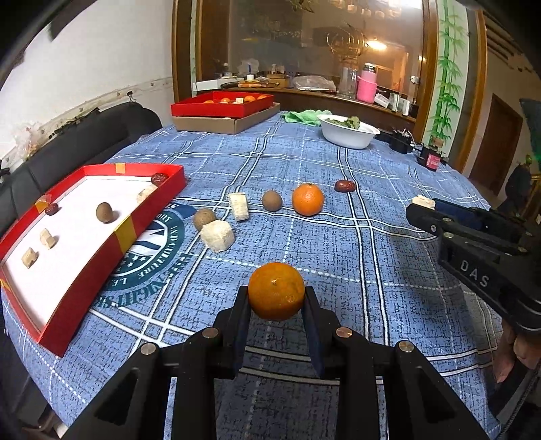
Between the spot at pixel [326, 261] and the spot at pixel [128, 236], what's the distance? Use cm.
I get 18.7 centimeters.
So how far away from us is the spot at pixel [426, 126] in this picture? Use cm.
I'd estimate 61.5 centimeters.
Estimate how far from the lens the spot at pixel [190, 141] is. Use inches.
Maybe 15.5 inches.
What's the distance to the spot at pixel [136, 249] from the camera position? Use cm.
I'd estimate 17.3 centimeters.
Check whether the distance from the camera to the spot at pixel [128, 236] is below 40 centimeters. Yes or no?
Yes.
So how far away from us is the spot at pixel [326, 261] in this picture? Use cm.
About 17.5 centimeters from the camera.
